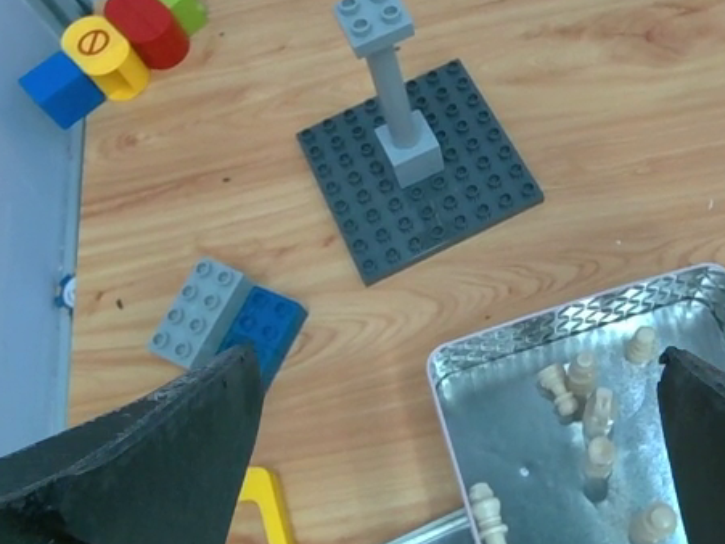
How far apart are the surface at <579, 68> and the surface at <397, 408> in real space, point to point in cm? Approximately 26.9 centimeters.
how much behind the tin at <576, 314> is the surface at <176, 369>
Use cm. By about 8.1 centimeters.
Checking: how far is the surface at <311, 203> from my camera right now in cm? Its depth is about 48.5 centimeters.
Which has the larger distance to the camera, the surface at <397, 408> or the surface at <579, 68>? The surface at <579, 68> is more distant.
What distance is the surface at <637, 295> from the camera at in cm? It's roughly 37.3 centimeters from the lens.
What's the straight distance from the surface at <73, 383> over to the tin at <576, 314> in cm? 32.0 centimeters or so.
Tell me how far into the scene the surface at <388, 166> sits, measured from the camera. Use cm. The camera is 47.0 centimeters from the surface at <388, 166>.
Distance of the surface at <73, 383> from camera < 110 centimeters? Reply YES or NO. YES
